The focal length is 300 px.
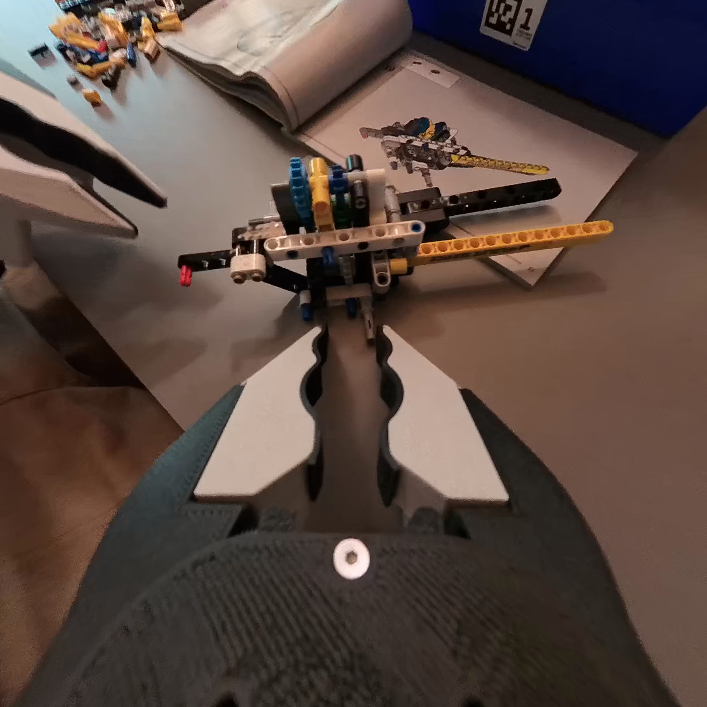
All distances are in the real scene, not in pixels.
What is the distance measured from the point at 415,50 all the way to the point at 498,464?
1.035 feet

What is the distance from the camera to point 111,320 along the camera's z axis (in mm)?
168

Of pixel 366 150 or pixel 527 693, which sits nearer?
pixel 527 693

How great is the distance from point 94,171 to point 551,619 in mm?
211

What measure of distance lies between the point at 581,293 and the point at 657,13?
0.508 ft

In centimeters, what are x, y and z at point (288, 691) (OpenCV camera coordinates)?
(-0.8, 4.3, 3.8)

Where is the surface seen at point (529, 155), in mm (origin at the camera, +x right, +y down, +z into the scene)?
(114, -129, 193)

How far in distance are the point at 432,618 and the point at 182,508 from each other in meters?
0.05

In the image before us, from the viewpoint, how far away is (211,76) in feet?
0.76

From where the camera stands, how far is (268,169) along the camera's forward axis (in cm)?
20.1

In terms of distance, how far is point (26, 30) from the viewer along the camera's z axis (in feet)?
0.88

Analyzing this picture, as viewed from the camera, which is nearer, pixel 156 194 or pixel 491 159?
pixel 156 194

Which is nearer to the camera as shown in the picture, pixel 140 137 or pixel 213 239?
pixel 213 239

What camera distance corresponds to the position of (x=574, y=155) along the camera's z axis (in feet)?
0.62

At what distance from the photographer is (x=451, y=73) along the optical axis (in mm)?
221

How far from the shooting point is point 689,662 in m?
0.11

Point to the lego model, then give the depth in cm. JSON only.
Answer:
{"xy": [344, 237], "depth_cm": 13.0}

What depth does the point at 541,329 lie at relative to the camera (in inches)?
6.12

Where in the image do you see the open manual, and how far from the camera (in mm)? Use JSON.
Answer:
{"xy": [478, 126], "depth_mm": 203}

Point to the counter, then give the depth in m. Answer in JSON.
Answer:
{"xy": [535, 382], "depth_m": 0.146}
